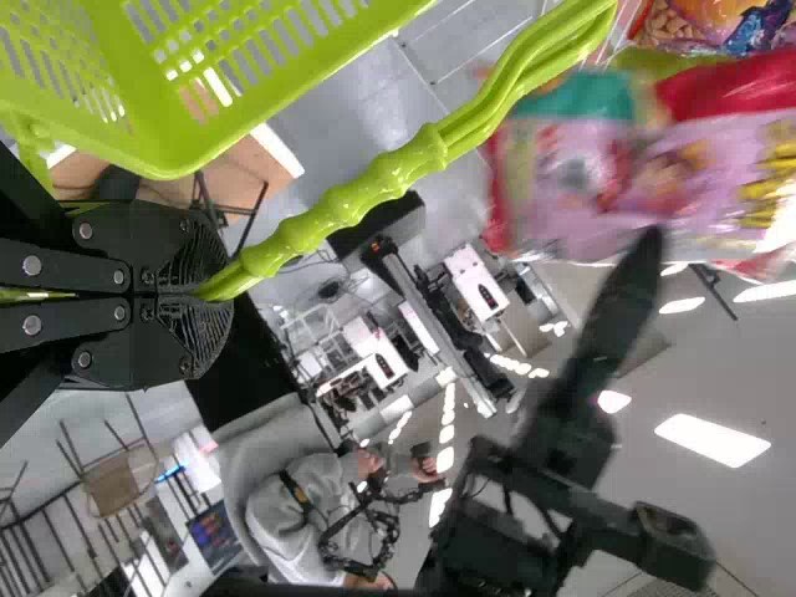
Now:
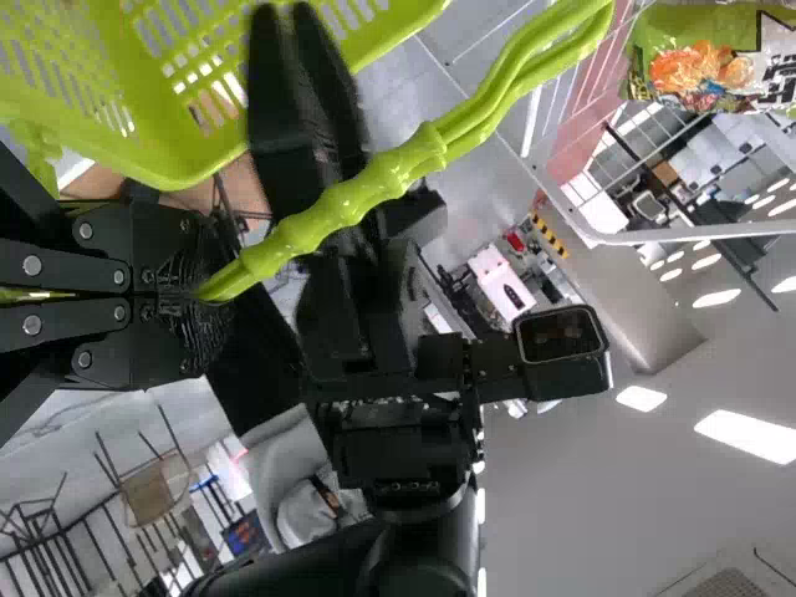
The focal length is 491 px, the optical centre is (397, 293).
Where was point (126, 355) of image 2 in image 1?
on the gripper
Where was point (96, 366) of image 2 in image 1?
on the gripper
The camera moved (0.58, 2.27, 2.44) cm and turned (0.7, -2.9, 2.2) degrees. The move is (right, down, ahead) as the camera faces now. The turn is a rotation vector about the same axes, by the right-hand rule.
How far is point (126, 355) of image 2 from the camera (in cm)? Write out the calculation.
Same point in image 1: it moves with the camera, so can't triangulate
Depth ≈ 15.8 cm
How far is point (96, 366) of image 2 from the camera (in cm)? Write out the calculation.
Same point in image 1: it moves with the camera, so can't triangulate
Depth ≈ 14.9 cm
